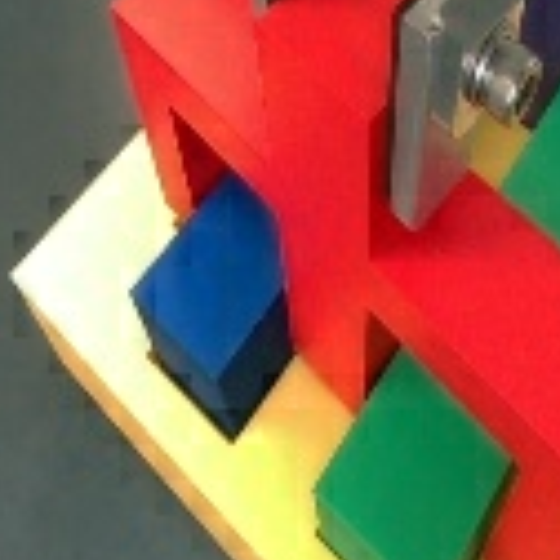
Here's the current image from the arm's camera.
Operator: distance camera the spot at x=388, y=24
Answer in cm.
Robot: Somewhere near 13.5 cm.
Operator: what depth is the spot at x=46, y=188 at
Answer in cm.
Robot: Roughly 33.9 cm from the viewpoint.
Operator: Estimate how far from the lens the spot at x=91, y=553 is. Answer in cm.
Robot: Approximately 26.1 cm.
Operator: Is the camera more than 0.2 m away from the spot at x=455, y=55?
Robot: no
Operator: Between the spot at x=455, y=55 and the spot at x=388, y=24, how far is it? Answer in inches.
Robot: Roughly 1.1 in in a straight line.
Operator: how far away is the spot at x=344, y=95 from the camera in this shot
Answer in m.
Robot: Its depth is about 0.129 m.
